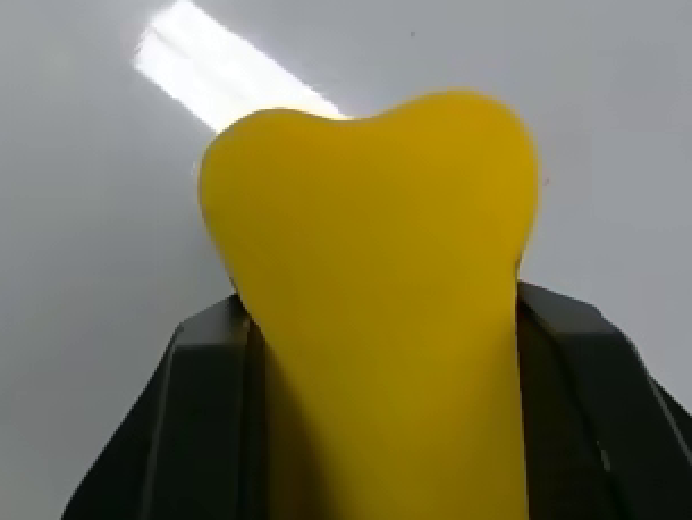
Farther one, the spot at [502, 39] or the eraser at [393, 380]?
The spot at [502, 39]

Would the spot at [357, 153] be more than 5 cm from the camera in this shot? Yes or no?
Yes

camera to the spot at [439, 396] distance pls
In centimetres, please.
8.8 cm

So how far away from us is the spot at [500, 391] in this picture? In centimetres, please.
8.8 cm

